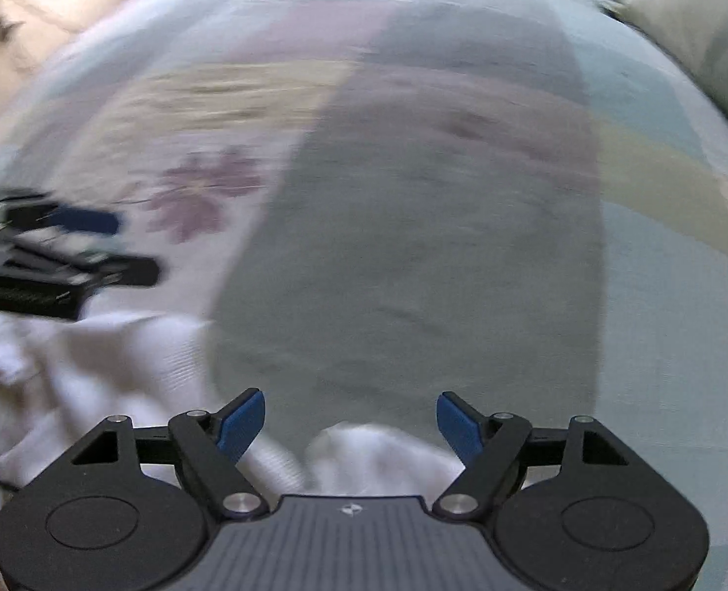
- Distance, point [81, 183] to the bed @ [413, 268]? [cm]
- 33.6 cm
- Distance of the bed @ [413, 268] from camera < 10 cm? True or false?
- false
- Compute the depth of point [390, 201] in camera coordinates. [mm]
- 219 mm
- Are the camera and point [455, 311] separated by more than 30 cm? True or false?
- false
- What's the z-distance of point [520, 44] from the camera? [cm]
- 31.5 cm
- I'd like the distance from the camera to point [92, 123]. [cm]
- 32.7 cm
